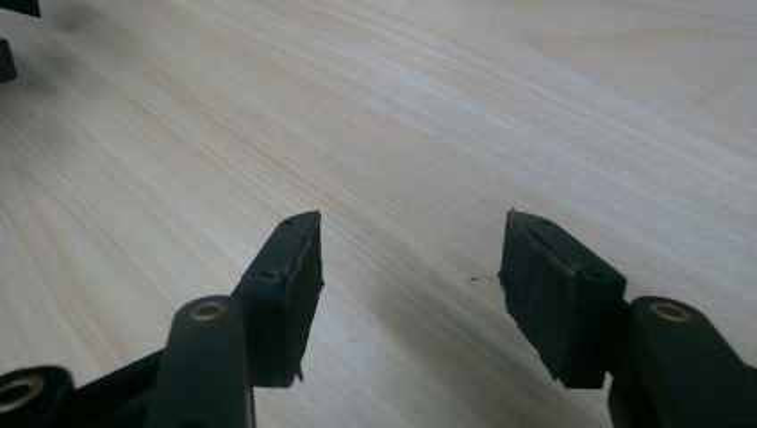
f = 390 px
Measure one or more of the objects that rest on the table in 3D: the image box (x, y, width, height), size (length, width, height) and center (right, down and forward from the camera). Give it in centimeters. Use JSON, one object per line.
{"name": "black plastic part", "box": [500, 210, 125, 179], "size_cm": [4.5, 2.0, 4.1], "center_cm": [4.4, 2.0, 9.9]}

